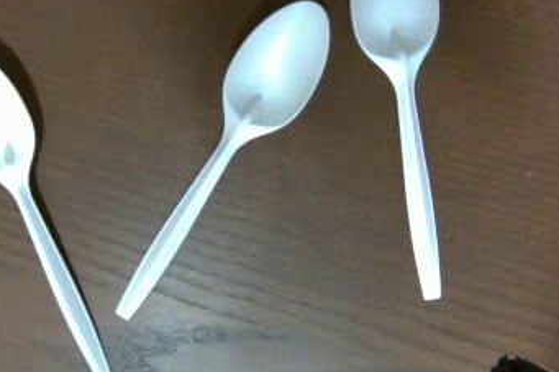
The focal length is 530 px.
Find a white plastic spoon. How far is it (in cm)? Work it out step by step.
Pixel: (274, 69)
Endpoints: (116, 309), (318, 7)
Size in the image = √((318 - 116)² + (309 - 7)²) = 363 px
Physical size ≈ 16.6 cm
Distance from the camera = focal length · physical size / size in the image = 530 · 16.6 / 363 = 24.2 cm
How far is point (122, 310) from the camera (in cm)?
25.7
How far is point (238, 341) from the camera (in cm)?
25.6
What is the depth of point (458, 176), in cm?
24.2
